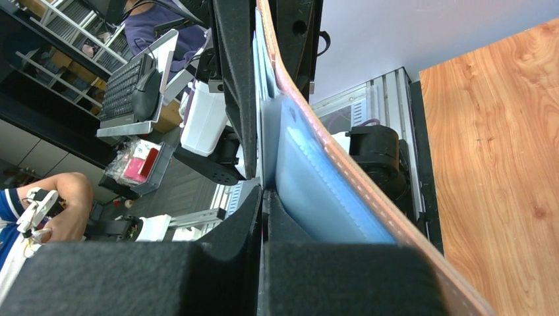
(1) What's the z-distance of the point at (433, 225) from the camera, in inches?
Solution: Depth: 17.5 in.
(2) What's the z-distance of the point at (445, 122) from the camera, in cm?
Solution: Close to 50.9 cm.
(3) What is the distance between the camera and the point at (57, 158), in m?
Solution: Around 3.496 m.
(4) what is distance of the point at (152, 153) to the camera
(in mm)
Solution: Its depth is about 3542 mm.
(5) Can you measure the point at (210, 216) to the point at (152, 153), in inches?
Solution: That's roughly 121.3 in.
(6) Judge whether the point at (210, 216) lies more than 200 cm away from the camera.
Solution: no
